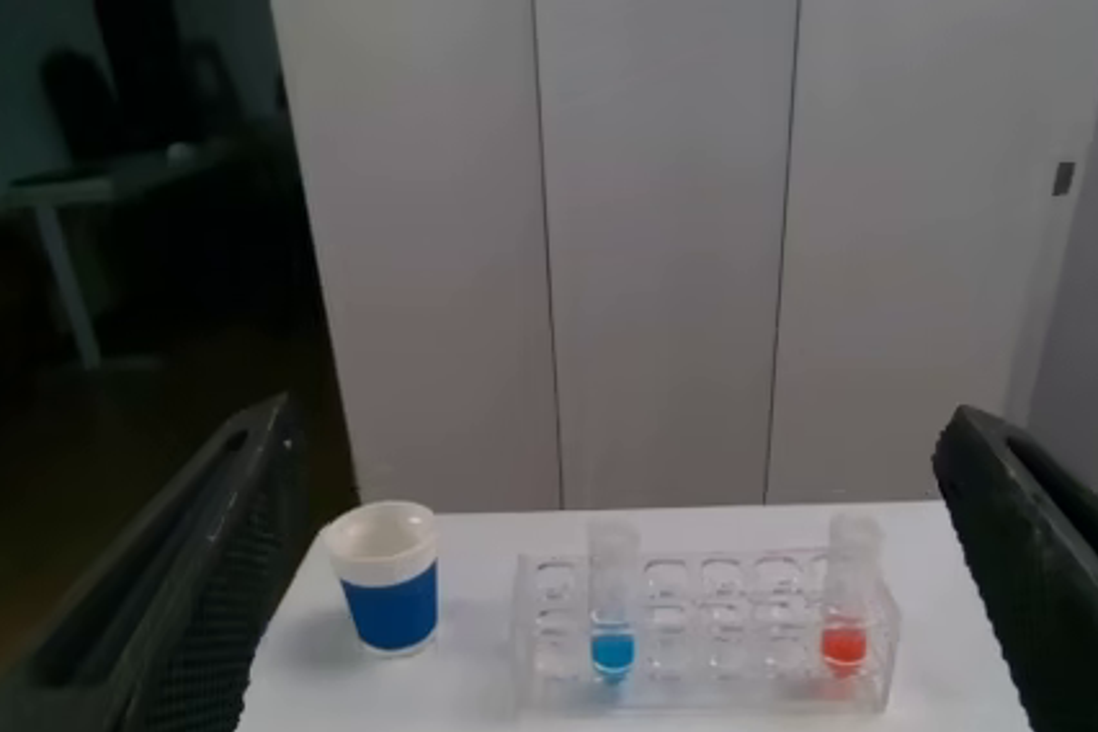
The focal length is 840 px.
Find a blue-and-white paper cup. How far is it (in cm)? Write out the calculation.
Pixel: (382, 537)
Endpoints: (381, 503), (381, 653)
Apparent span = 653 − 503 = 150 px
Real span ≈ 10.7 cm
Depth = focal length × real span ÷ apparent span = 840 × 10.7 ÷ 150 = 59.9 cm
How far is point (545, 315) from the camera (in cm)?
149.4
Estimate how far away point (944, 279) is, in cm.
123.2
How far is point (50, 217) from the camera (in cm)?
336.9
